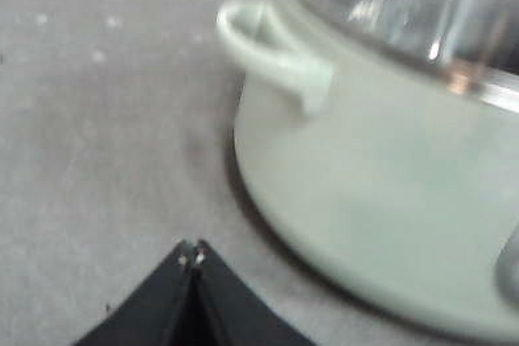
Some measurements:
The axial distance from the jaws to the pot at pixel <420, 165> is 11 centimeters.
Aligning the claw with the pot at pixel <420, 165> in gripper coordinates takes 9 centimeters to the right and 2 centimeters down.
